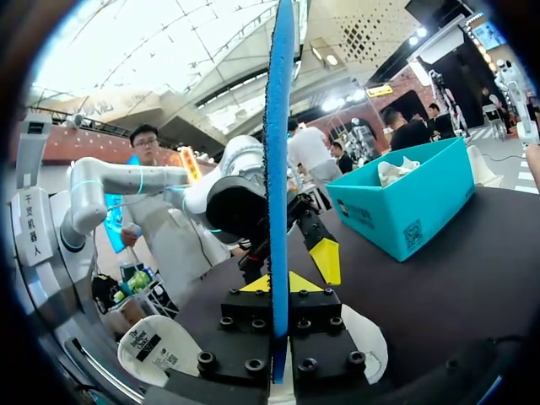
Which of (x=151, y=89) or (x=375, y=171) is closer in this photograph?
(x=375, y=171)

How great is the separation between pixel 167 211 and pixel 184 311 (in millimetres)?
570

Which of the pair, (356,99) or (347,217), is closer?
(347,217)

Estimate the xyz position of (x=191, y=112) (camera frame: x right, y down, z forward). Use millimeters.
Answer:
(-3064, -3187, 4775)

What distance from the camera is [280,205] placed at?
0.061 metres

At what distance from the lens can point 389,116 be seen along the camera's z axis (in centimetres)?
130.0

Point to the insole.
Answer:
(279, 152)

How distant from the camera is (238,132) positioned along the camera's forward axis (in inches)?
262.73

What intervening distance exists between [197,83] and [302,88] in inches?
143.28

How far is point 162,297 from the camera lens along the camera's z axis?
1.516 metres

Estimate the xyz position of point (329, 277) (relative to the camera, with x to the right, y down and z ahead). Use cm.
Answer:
(3.8, 5.7, 13.3)

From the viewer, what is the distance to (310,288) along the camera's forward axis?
0.090m

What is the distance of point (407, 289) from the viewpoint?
0.194 meters

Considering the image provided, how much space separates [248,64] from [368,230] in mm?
6260

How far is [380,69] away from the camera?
4.023m

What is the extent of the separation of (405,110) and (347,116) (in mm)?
2111

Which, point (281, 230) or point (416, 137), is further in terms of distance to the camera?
point (416, 137)

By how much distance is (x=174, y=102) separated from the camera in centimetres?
397.8
